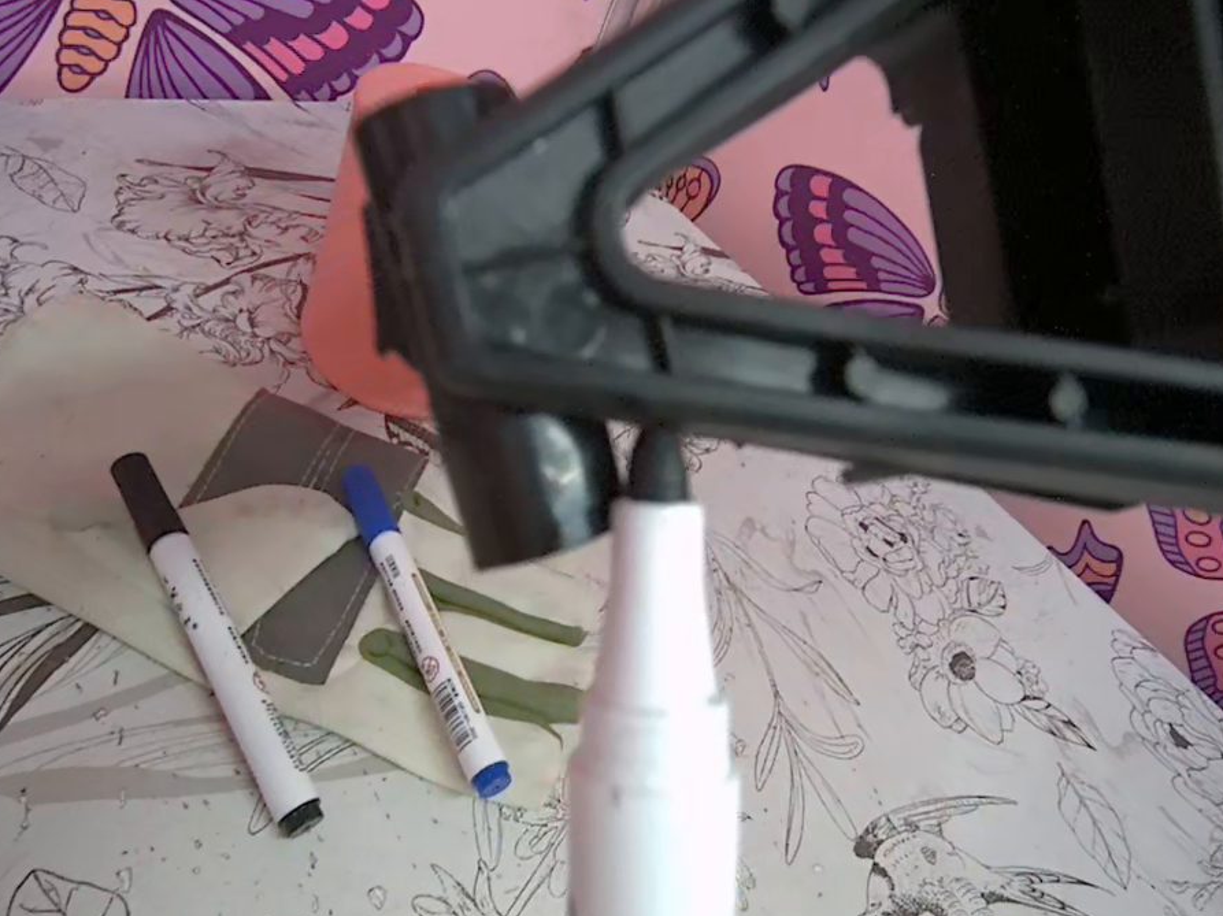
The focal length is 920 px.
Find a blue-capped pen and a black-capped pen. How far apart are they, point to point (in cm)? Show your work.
Blue-capped pen: at (429, 657), depth: about 32.7 cm
Black-capped pen: at (217, 648), depth: about 29.9 cm
Gap across the image: about 6.2 cm
Depth gap = 32.7 - 29.9 = 2.8 cm
Distance = sqrt(gap across the image^2 + depth gap^2) = sqrt(6.2^2 + 2.8^2) = 6.8 cm
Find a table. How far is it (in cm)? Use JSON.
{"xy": [940, 766], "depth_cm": 43.6}
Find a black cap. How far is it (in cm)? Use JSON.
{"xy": [533, 490], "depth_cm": 7.1}
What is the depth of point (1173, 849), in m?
0.469
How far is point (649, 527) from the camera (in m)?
0.066
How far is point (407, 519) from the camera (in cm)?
38.1
